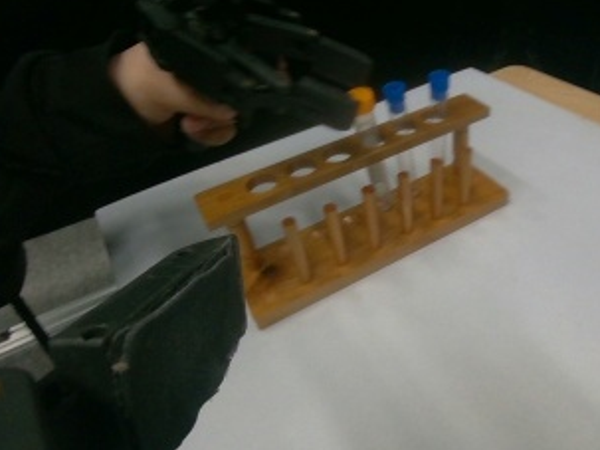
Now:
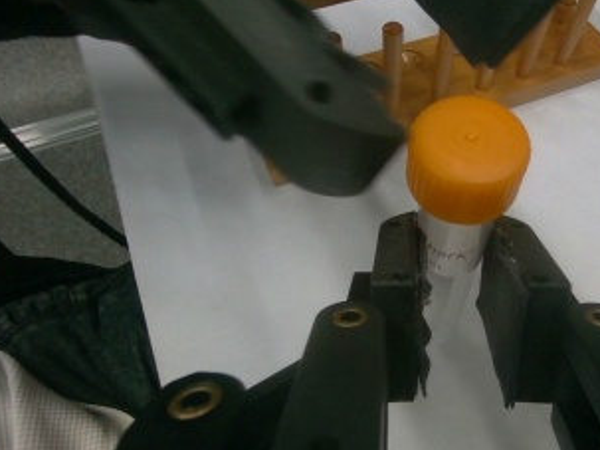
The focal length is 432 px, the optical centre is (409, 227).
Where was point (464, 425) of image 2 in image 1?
out of view
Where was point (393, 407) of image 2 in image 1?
out of view
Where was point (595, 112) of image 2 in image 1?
[496, 234]
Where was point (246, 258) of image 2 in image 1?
[239, 389]
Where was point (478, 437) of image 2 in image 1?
out of view
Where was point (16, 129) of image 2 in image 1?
[19, 325]
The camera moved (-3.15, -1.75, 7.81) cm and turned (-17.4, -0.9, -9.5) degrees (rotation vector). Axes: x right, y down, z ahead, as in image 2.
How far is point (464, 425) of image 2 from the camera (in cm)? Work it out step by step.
Same point in image 1: out of view, so can't triangulate
Estimated depth ≈ 18.1 cm
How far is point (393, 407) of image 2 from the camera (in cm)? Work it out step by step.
Same point in image 1: out of view, so can't triangulate
Estimated depth ≈ 18.4 cm
